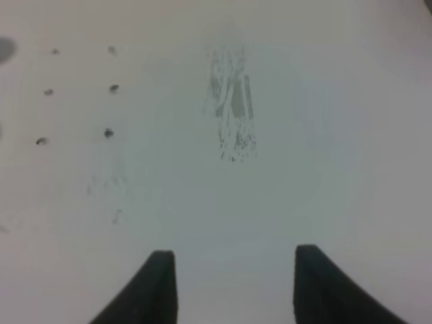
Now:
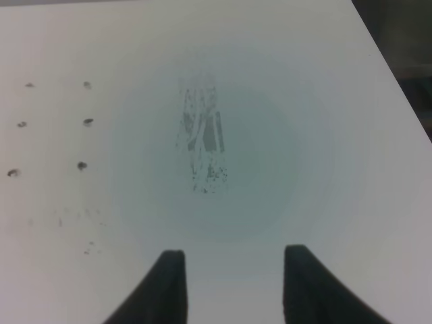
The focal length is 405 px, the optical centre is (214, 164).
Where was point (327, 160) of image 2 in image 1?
[365, 126]
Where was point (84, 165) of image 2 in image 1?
[111, 133]
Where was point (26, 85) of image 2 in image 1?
[52, 51]
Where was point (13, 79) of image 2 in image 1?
[39, 46]
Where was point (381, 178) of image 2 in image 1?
[425, 145]
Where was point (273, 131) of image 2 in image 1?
[306, 95]
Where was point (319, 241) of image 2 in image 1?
[353, 213]
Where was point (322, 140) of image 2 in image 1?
[360, 104]
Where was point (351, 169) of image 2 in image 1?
[391, 136]
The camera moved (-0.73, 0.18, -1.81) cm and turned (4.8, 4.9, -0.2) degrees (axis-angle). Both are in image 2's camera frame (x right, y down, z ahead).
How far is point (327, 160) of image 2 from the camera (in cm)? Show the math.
In image 1: (365, 126)
Lens distortion: small
Without the rotation = (365, 126) rotated by (-4.8, -4.9, 0.2) degrees = (326, 161)
Parallax in x = 326 - 327 = -1 px, too small to triangulate
Estimated depth ≈ 46.0 cm
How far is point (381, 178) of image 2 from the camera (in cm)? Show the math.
In image 1: (425, 145)
Lens distortion: small
Without the rotation = (425, 145) rotated by (-4.8, -4.9, 0.2) degrees = (383, 180)
Parallax in x = 383 - 381 = 2 px, too small to triangulate
Estimated depth ≈ 44.7 cm
